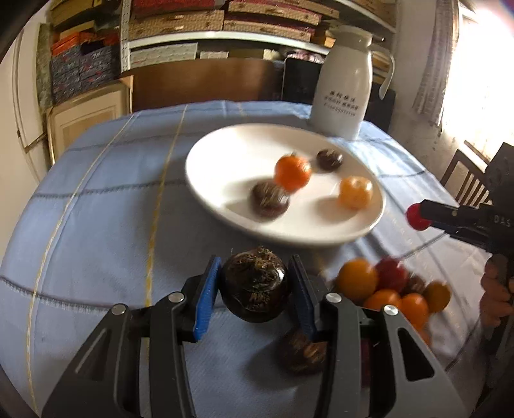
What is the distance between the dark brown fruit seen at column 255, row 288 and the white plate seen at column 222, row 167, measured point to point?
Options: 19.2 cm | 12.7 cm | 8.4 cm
19.2 cm
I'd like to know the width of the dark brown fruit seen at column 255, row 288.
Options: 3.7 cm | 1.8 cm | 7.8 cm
3.7 cm
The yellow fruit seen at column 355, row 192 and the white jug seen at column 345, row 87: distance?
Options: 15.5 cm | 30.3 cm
30.3 cm
